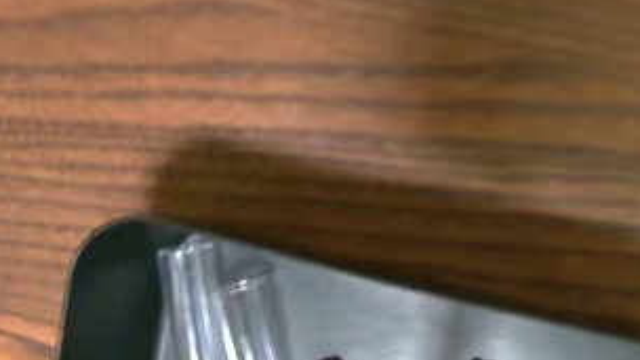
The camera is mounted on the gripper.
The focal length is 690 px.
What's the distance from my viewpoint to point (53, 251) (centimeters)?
25.2
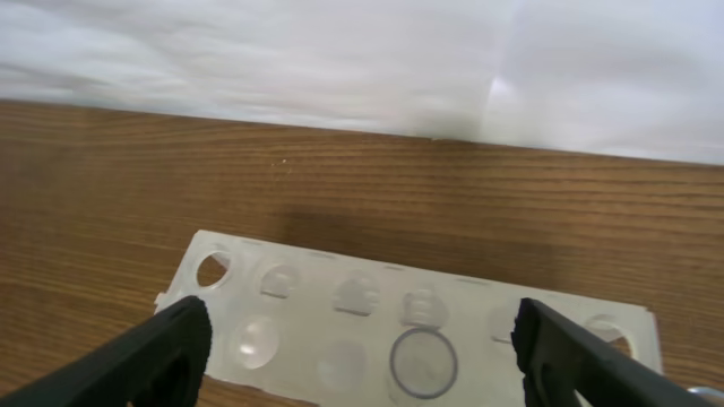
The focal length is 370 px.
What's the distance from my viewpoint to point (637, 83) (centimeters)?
21.4
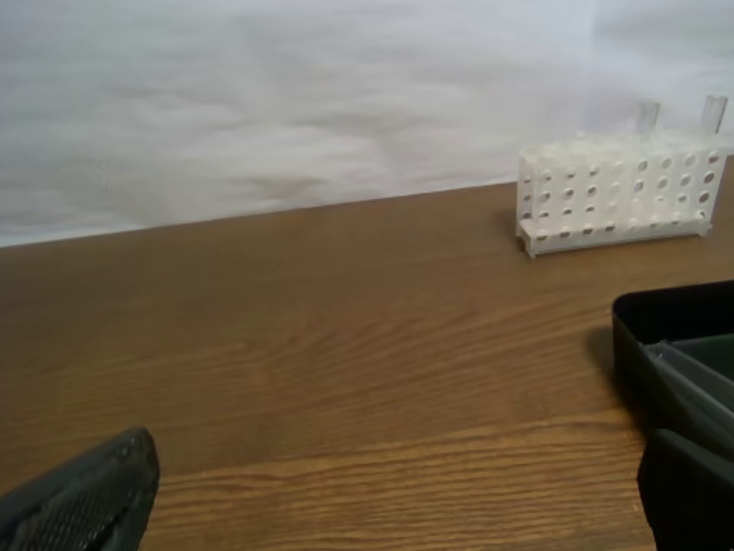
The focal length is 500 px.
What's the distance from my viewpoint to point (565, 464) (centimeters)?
27.0
